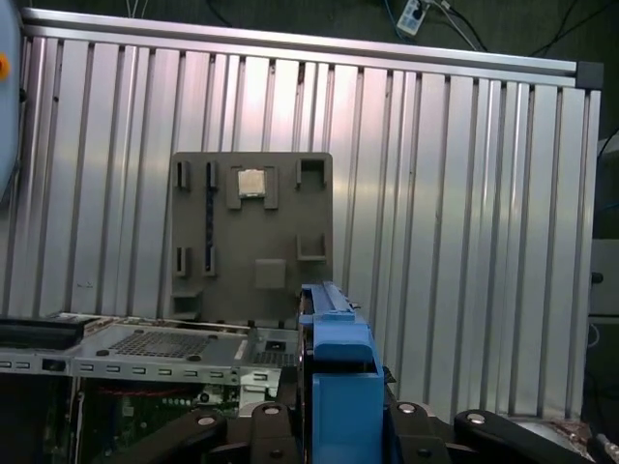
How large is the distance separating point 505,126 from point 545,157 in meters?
0.070

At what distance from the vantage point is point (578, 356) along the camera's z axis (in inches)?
20.53

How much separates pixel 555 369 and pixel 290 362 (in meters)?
0.381

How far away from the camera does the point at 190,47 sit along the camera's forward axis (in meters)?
0.509

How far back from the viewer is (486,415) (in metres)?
0.111

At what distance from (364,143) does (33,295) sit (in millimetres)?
477

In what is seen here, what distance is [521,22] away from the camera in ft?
4.627

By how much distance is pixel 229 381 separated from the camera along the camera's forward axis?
13.05 inches

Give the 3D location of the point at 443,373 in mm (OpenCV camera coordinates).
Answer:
(183, 184, 513)

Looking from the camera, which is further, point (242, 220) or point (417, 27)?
point (417, 27)

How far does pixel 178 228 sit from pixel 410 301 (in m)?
0.320

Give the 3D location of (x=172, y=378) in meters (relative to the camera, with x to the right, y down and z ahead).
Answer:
(-0.116, 0.122, 0.328)

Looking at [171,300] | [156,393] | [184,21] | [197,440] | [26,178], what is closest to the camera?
[197,440]

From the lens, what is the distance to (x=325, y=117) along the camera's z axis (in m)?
0.515

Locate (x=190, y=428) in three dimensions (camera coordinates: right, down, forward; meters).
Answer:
(-0.032, 0.052, 0.103)

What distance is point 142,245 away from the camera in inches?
19.70

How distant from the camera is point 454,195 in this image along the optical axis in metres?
0.519

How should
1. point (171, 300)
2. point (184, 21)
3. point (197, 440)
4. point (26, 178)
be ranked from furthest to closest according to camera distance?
1. point (184, 21)
2. point (26, 178)
3. point (171, 300)
4. point (197, 440)

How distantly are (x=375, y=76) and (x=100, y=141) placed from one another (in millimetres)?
377

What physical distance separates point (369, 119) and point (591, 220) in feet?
1.109

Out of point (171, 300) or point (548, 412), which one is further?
point (548, 412)

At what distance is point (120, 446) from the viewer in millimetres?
470
